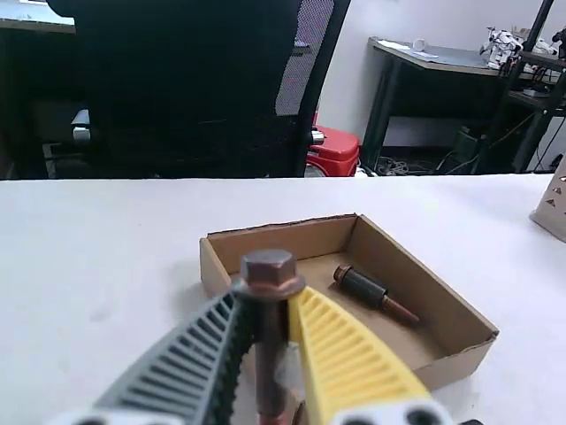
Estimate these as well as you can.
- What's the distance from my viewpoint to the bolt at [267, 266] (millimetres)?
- 110 millimetres
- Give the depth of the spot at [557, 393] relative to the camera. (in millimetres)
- 271 millimetres
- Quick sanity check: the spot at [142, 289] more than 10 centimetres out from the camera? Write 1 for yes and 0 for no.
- 1
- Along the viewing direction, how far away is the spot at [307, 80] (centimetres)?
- 76.8 centimetres
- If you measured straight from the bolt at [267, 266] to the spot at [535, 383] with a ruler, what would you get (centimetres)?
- 26.5 centimetres
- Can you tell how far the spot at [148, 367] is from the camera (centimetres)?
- 8.5 centimetres
